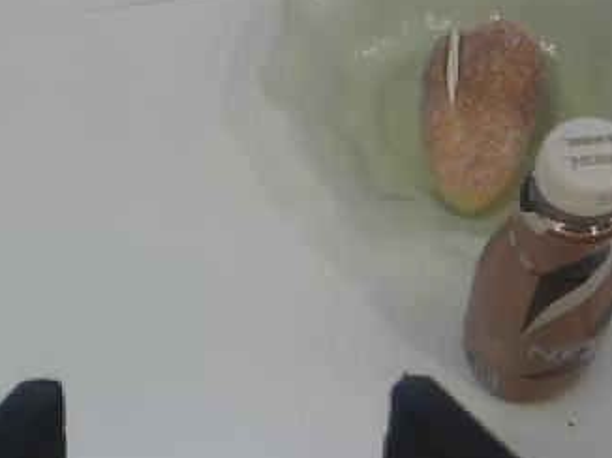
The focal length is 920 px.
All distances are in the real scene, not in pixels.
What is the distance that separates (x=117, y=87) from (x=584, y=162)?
331mm

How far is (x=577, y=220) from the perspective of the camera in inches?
13.19

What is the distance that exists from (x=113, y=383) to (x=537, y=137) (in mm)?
260

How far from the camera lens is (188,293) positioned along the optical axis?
489 mm

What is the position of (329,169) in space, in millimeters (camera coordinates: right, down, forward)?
(13, -34, 527)

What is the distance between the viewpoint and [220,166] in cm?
53.2

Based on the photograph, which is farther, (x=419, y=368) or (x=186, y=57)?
(x=186, y=57)

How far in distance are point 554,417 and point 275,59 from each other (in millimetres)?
233

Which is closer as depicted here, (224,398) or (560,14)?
(224,398)

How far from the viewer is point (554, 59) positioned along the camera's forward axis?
55.3 centimetres

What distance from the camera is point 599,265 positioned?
0.360m

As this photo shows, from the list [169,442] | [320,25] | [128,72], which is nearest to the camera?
[169,442]

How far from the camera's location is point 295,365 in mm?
465

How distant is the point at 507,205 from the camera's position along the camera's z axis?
0.488 metres

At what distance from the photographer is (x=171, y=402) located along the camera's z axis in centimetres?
45.7

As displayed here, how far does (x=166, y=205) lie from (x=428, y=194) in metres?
0.146

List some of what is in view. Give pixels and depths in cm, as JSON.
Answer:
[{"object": "plate", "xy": [355, 25], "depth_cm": 55.5}]

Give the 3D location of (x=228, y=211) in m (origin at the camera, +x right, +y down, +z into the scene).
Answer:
(-0.044, -0.010, 0.516)
